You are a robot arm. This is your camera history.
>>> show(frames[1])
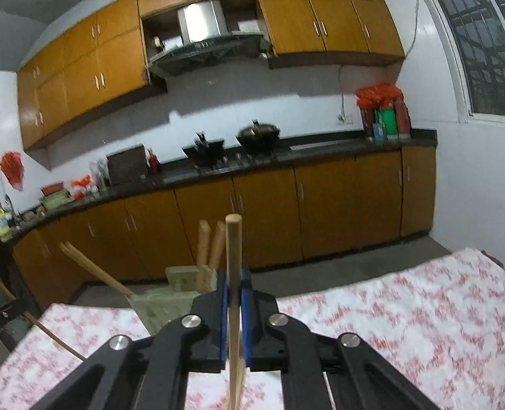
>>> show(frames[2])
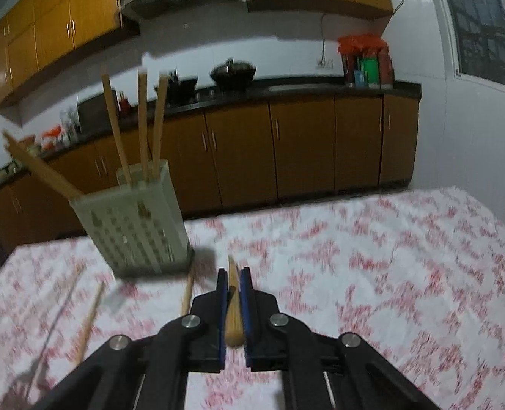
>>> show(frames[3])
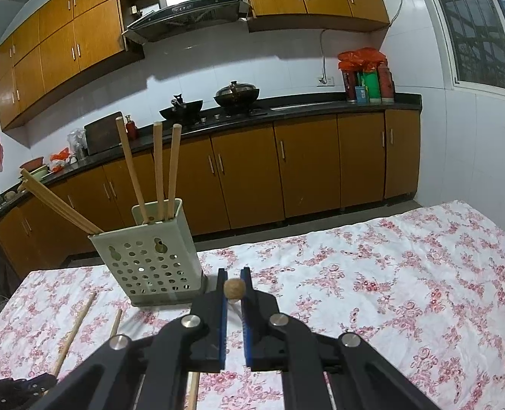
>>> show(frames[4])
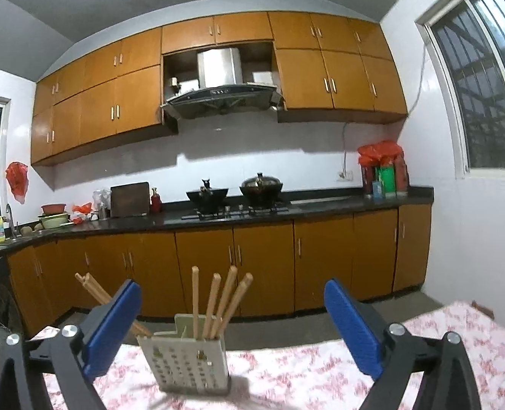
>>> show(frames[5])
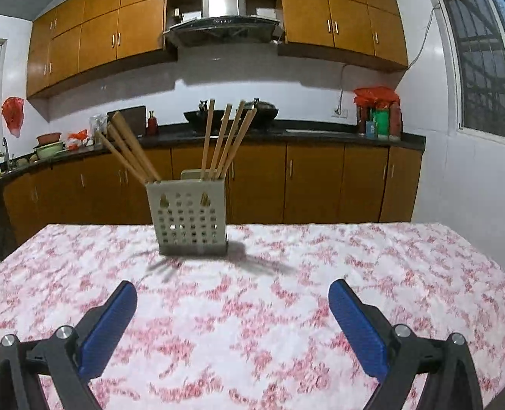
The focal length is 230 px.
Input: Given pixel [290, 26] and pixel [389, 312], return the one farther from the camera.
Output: Pixel [290, 26] is deeper.
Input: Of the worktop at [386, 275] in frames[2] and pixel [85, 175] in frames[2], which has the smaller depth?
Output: The worktop at [386, 275] in frames[2] sits closer.
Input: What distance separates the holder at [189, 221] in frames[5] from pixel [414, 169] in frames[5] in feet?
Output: ~6.2 feet
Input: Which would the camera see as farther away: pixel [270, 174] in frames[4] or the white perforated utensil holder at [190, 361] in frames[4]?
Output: Pixel [270, 174] in frames[4], I'd say.
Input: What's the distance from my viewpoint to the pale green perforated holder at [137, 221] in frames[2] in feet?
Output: The pale green perforated holder at [137, 221] in frames[2] sits about 0.8 feet away.
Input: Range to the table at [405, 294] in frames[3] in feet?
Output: It's 0.9 feet away.
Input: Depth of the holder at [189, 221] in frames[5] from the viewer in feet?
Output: Its depth is about 1.3 feet.
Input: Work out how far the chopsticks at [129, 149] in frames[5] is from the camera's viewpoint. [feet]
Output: Close to 1.1 feet.
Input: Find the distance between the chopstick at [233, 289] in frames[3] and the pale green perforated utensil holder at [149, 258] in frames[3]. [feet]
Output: They're about 0.8 feet apart.
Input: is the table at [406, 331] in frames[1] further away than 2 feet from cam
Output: no
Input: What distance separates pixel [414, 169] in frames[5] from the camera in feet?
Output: About 5.1 feet from the camera.
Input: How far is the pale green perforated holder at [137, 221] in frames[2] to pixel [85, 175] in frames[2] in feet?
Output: Straight line: 5.0 feet.
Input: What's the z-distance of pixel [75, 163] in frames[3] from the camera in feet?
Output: It's about 5.1 feet away.
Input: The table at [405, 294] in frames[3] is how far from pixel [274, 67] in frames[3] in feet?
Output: 6.2 feet
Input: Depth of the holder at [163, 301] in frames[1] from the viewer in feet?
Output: 0.9 feet.
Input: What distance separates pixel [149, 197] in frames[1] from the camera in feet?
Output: It's about 4.7 feet away.
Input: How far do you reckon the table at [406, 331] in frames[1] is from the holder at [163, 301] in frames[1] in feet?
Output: Best guess: 1.3 feet.
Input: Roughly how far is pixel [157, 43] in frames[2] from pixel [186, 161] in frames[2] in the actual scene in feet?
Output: 3.6 feet
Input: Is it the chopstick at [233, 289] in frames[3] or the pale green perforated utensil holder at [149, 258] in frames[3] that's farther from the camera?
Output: My answer is the pale green perforated utensil holder.
